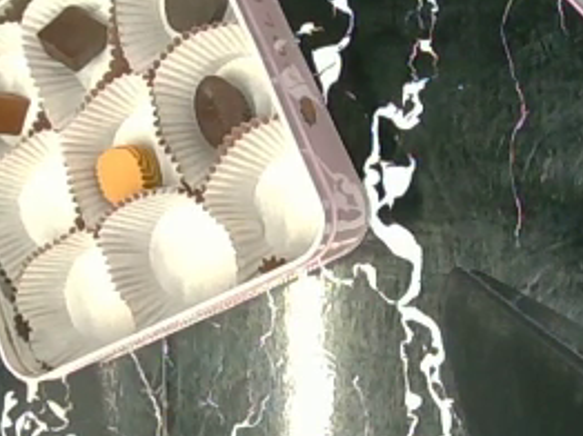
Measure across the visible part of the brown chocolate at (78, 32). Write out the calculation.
Real size: about 3.1 cm
Opposite edges: (52, 59), (95, 17)
Size in pixels = sqrt((95 - 52)^2 + (59 - 17)^2) = 60 px
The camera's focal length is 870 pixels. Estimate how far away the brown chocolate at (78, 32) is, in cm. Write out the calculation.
Depth = focal length * real size / size in pixels = 870 * 3.1 / 60 = 45.0 cm
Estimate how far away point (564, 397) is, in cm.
9.9
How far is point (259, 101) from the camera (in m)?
0.403
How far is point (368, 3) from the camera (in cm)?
39.3
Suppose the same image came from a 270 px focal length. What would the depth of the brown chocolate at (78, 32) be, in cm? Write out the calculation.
Depth = focal length * real size / size in pixels = 270 * 3.1 / 60 = 13.9 cm
